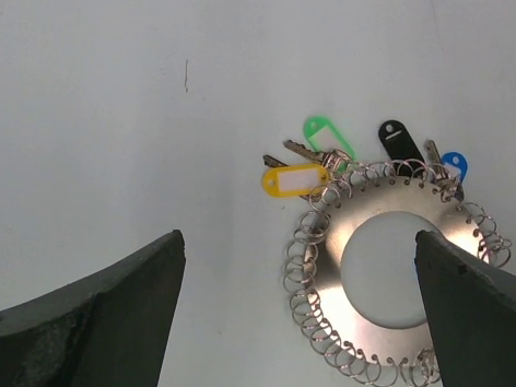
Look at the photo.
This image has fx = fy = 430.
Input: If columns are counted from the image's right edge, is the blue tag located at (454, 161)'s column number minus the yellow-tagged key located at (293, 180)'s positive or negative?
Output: Negative.
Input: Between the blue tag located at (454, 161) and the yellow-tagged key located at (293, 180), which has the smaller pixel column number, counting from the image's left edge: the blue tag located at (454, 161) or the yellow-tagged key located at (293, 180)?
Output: The yellow-tagged key.
